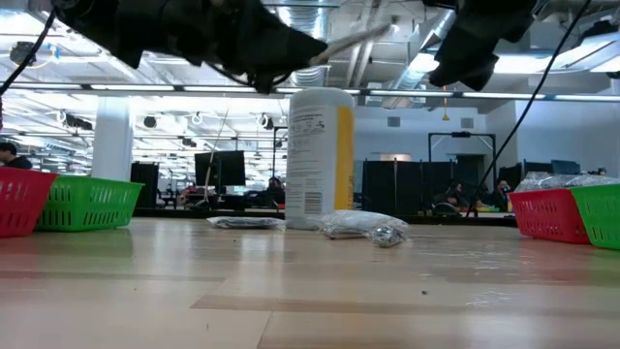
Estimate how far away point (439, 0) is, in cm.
33.9
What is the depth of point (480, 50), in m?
0.31
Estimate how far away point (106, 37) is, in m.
0.34
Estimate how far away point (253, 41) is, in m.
0.28
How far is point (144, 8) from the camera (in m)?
0.30
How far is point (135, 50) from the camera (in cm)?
33.2
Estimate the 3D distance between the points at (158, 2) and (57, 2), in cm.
10.2
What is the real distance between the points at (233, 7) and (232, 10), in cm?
0.7
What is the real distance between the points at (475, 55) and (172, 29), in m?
0.29
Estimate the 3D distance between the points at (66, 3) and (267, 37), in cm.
19.9
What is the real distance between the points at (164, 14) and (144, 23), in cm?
2.3
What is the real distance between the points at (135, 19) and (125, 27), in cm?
1.5
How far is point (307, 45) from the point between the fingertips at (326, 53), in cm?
2.1
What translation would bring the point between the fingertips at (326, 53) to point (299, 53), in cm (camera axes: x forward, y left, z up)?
-1.1, 2.5, -0.4
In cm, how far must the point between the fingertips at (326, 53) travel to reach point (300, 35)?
2.9
